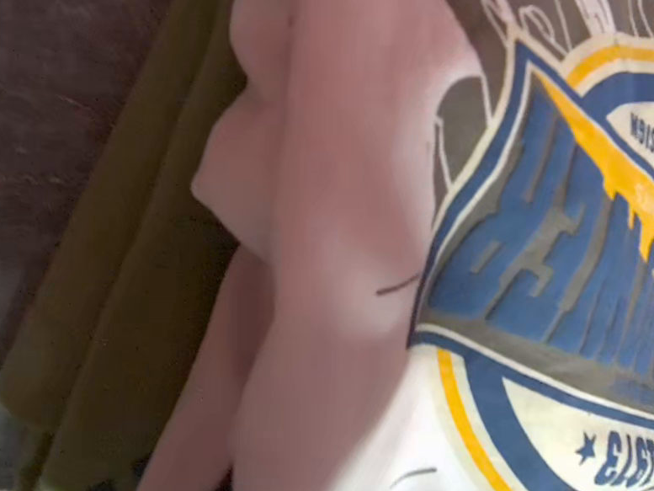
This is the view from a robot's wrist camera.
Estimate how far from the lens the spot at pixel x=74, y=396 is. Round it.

13cm

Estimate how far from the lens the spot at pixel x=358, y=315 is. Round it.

9cm

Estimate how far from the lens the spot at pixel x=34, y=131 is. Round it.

13cm

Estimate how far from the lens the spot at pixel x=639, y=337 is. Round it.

15cm

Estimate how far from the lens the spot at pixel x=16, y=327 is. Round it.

14cm

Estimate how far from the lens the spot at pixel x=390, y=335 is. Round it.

9cm

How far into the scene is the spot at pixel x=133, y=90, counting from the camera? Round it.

14cm

